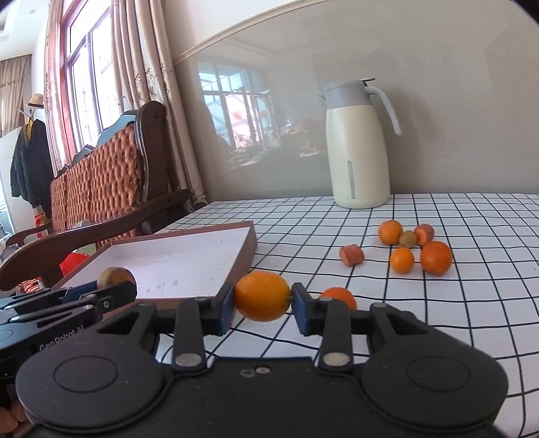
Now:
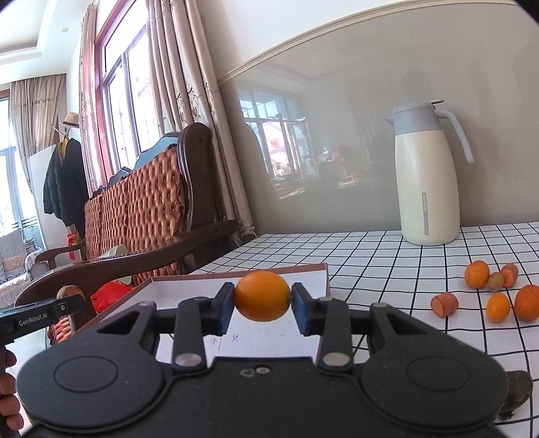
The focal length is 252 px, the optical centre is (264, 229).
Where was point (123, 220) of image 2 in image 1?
[87, 196]
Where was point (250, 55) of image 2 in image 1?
[205, 35]
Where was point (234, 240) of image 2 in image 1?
[187, 207]
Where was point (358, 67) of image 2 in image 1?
[301, 48]
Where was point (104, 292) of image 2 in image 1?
[72, 264]
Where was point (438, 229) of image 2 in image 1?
[365, 194]
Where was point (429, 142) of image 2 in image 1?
[357, 116]
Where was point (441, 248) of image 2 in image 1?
[368, 211]
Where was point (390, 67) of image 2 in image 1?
[331, 48]
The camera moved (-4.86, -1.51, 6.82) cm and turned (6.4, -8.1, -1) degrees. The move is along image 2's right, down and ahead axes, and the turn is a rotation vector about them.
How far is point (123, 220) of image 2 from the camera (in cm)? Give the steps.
Match in image 1: (87, 196)
Lens distortion: too large to triangulate
Depth ≈ 104.4 cm
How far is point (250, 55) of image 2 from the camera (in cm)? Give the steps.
Match in image 1: (205, 35)
Lens distortion: too large to triangulate
Depth ≈ 67.1 cm
